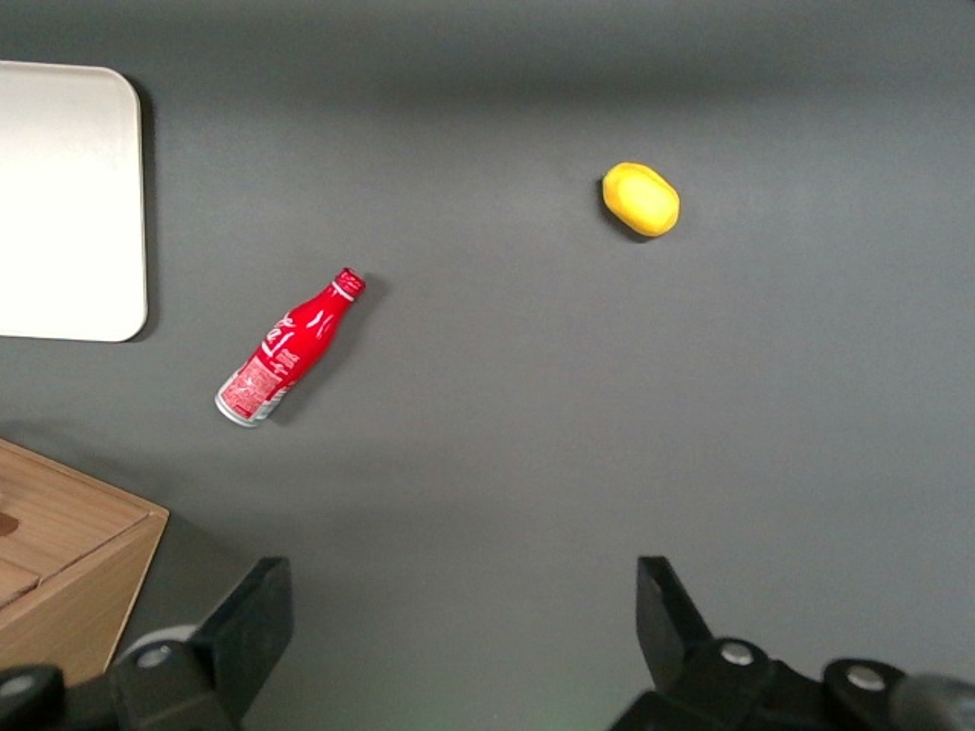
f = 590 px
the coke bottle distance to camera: 21.8 inches.
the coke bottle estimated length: 7.5 inches.
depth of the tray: 22.9 inches.
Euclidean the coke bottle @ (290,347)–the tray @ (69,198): 10.9 inches.
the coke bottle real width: 2.0 inches.
